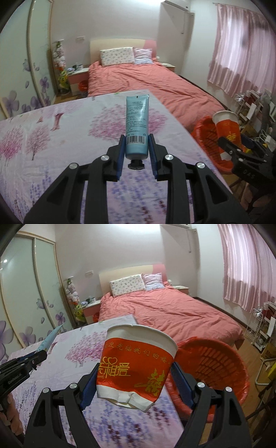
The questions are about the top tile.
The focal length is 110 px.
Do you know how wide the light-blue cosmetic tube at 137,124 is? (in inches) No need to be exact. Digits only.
1
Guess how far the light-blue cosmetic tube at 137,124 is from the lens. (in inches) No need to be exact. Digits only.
5
